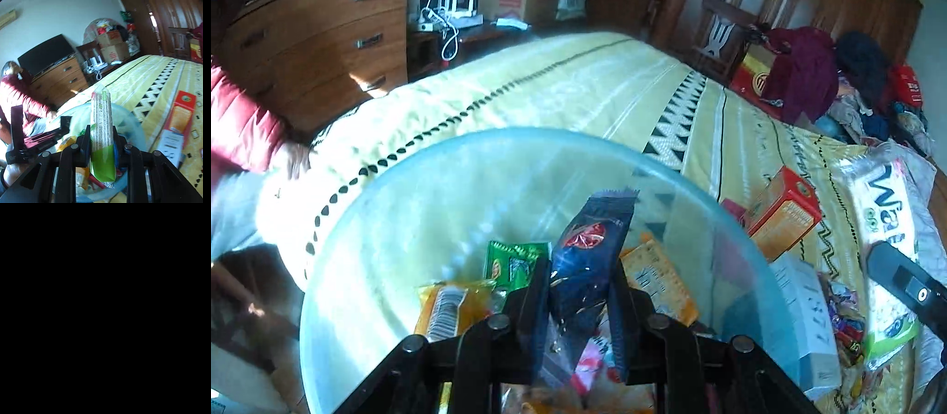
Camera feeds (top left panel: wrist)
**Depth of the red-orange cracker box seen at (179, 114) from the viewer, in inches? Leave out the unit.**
8.5

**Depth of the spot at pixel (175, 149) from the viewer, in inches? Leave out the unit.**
5.5

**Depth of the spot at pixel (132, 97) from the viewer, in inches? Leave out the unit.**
20.6

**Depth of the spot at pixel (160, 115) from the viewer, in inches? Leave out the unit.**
14.4

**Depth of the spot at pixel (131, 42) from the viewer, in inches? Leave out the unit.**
65.9

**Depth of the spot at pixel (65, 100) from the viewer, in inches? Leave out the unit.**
47.3

